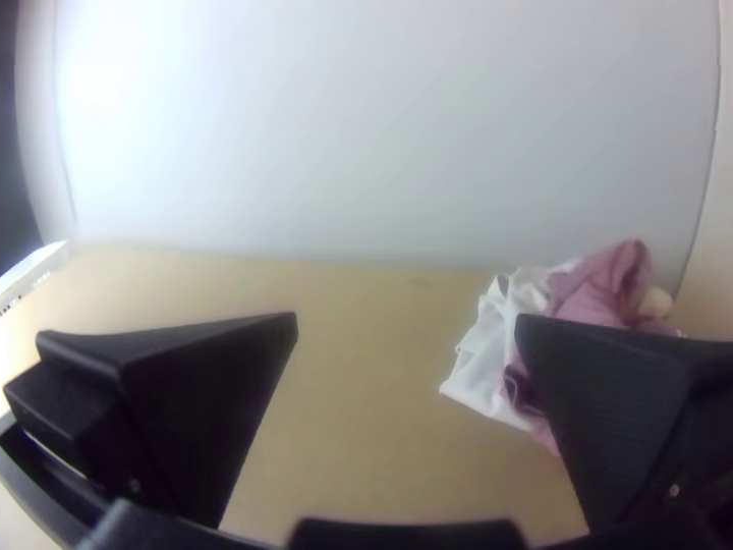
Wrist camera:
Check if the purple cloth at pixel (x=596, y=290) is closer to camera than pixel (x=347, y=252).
Yes.
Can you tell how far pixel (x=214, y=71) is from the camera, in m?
0.581m.
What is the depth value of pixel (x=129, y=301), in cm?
52.7cm.
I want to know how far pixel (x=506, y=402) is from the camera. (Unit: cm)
29.1cm.
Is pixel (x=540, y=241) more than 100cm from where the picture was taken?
No.
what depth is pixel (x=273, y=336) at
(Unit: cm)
9.7cm.
